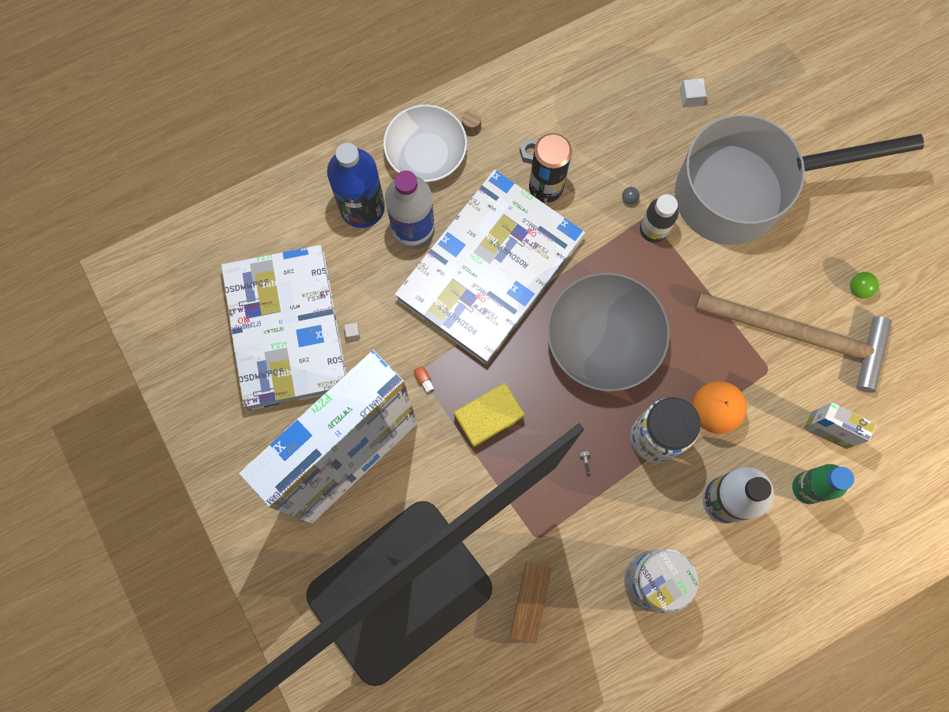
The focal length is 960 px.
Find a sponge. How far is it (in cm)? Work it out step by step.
Pixel: (489, 414)
Edges: (463, 430), (515, 399)
Span in the image = √((515 − 463)² + (430 − 399)²) = 61 px
Actual span ≈ 8.7 cm
Distance = focal length × actual span / span in the image = 960 × 8.7 / 61 = 136.9 cm
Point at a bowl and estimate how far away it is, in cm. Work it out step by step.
Pixel: (425, 142)
Edges: (386, 128), (463, 154)
Span in the image = √((463 − 386)² + (154 − 128)²) = 81 px
Actual span ≈ 12.4 cm
Distance = focal length × actual span / span in the image = 960 × 12.4 / 81 = 147.0 cm
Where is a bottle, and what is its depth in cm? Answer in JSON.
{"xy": [822, 483], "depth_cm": 126.7}
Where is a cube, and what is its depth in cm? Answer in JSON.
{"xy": [352, 331], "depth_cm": 139.9}
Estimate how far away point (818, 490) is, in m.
1.278
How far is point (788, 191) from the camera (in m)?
1.435
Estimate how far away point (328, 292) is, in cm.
140.0
